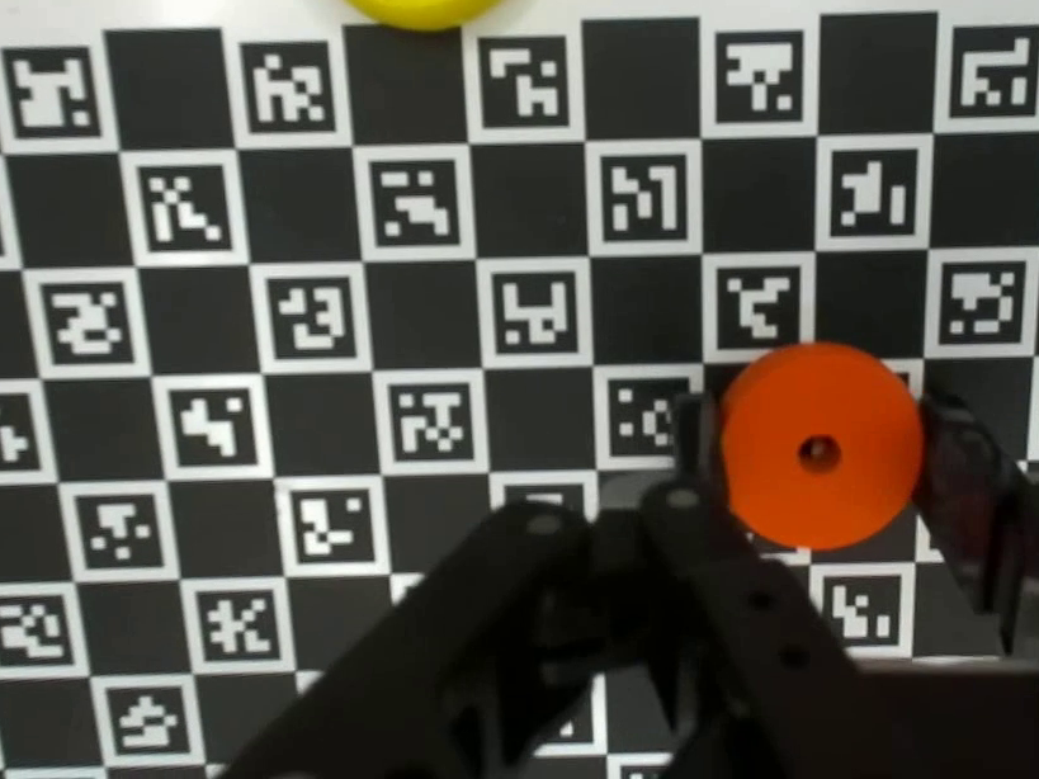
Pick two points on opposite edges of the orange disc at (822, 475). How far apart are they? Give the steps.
Actual span ≈ 3.6 cm
Edges: (822, 343), (822, 548)
Apparent span = 548 - 343 = 205 px
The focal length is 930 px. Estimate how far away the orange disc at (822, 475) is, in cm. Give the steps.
Depth = focal length * actual span / apparent span = 930 * 3.6 / 205 = 16.3 cm
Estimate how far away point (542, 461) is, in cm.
17.2
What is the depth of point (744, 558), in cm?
10.6
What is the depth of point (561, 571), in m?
0.112
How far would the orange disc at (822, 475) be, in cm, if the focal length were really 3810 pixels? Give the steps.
Depth = focal length * actual span / apparent span = 3810 * 3.6 / 205 = 66.9 cm
